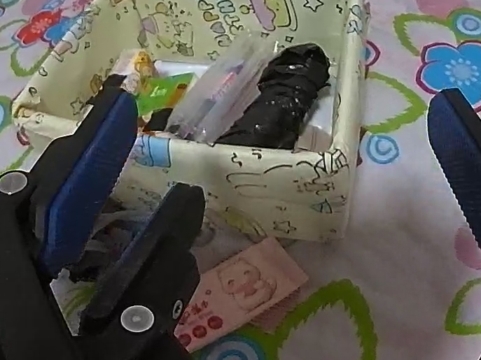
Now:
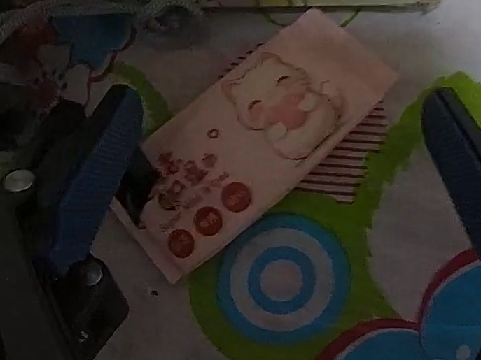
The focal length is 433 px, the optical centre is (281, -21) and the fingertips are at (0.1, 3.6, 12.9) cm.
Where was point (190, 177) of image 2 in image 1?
[193, 310]
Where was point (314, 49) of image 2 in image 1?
[266, 258]
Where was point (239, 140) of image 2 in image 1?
[220, 296]
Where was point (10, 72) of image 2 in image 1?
[101, 245]
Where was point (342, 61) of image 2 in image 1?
[280, 266]
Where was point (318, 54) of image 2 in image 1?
[268, 261]
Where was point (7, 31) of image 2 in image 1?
[102, 225]
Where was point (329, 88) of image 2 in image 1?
[270, 279]
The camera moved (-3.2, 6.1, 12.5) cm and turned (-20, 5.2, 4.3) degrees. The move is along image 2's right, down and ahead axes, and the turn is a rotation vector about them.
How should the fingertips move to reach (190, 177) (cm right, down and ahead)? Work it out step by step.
In image 1: (193, 310)
Lens distortion: too large to triangulate
Depth by eye: about 11.3 cm
Right of the camera: about -2.6 cm
Down from the camera: about 5.7 cm
Offset = (right, down, depth) - fingertips = (-2.6, 5.7, 11.3) - (0.1, 3.6, 12.9) = (-2.7, 2.1, -1.6) cm
Is that point where the fingertips would close? maybe
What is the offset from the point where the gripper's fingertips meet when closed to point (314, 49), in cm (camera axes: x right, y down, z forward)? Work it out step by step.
In image 1: (266, 258)
Lens distortion: significant, but it mostly cancels in the depth
Without the rotation = (266, 258) rotated by (20, -5.2, -4.3) degrees = (244, 80)
Parallax in x = 244 - 314 = -70 px
Pixels from centre = 244 - 281 = -37 px
Depth = (focal length * move right - pixels from centre * move ahead) / parallax = (433 * (-3.2) - (-37) * 12.5) / (-70) = (-1385.6 - (-462.5)) / (-70) = -923.1 / (-70) = 13.2 cm
Right of the camera = (x - centre x) * depth / focal length = (314 - 281) * 13.2 / 433 = 1.0 cm
Down from the camera = (y - centre y) * depth / focal length = (49 - (-21)) * 13.2 / 433 = 2.1 cm
Offset = (right, down, depth) - fingertips = (1.0, 2.1, 13.2) - (0.1, 3.6, 12.9) = (0.9, -1.5, 0.3) cm
Is that point where the fingertips would close? maybe
